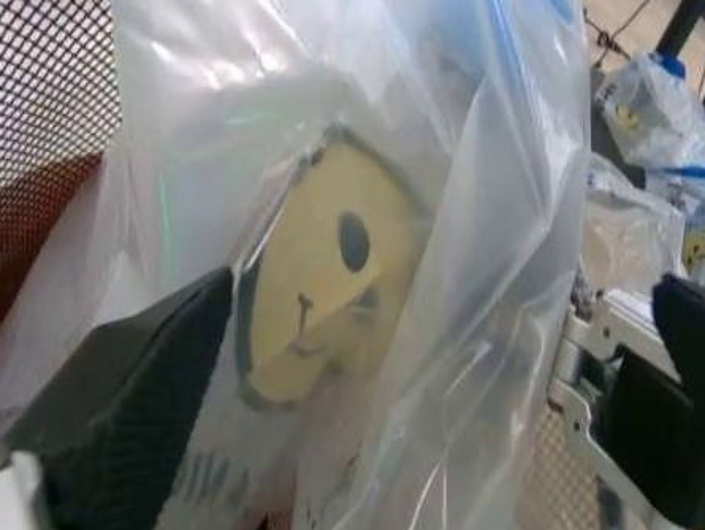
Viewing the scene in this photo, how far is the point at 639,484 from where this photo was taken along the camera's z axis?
14.7 cm

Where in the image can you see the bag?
(355,249)

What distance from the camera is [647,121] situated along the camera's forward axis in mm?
1064

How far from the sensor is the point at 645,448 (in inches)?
5.76

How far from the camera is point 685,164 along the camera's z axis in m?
0.953

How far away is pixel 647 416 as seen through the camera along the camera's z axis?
14.7cm
